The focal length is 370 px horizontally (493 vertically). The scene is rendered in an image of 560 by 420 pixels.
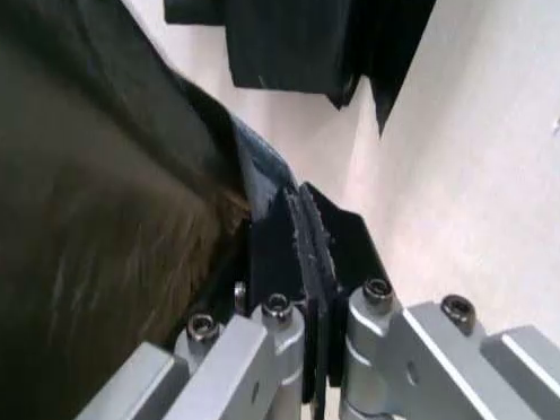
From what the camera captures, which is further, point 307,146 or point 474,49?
point 307,146

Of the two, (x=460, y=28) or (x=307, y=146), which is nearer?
(x=460, y=28)

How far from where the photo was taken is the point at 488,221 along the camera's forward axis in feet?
0.855

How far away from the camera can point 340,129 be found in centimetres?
32.0

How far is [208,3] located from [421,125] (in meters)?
0.193

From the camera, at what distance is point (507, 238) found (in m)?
0.256

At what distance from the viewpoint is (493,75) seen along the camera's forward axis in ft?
0.778

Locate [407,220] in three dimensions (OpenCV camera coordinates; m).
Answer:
(0.100, 0.006, 0.299)

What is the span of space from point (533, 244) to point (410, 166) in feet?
0.285

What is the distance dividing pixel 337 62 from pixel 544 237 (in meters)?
0.157

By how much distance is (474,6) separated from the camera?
235 mm

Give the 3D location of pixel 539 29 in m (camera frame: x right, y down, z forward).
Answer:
(0.148, -0.077, 0.218)

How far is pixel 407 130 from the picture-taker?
28.3cm

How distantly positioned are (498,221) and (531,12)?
0.099 metres

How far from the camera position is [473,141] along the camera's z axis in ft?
0.834

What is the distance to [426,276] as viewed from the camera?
300 mm

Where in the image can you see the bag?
[33,213]
